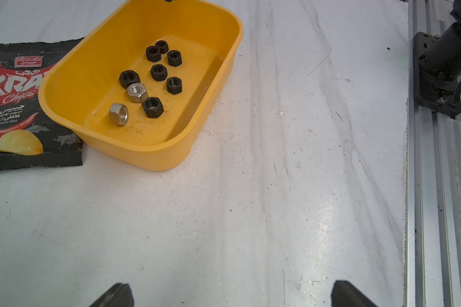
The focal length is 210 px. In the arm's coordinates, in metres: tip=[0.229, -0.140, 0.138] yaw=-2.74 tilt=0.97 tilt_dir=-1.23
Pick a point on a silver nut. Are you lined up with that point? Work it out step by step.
Silver nut: at (119, 114)
Going straight down, the gripper lands at: (212, 290)
Gap right in the picture ≈ -0.115 m
Gap up in the picture ≈ 0.174 m
Picture right, in the arm's axes = (cos(yaw), sin(yaw)) = (cos(-2.74), sin(-2.74)) = (-0.920, -0.391)
Picture up, in the arm's axes = (-sin(yaw), cos(yaw)) = (0.391, -0.920)
Move = gap right × picture right + gap up × picture up = -0.115 × (-0.920, -0.391) + 0.174 × (0.391, -0.920) = (0.174, -0.115) m
New position = tip + move = (0.229, -0.140) + (0.174, -0.115) = (0.403, -0.255) m
Distance to move = √(0.174² + (-0.115)²) = 0.209 m
Lined up (within 0.02 m)? 0.209 ≥ 0.02, so no
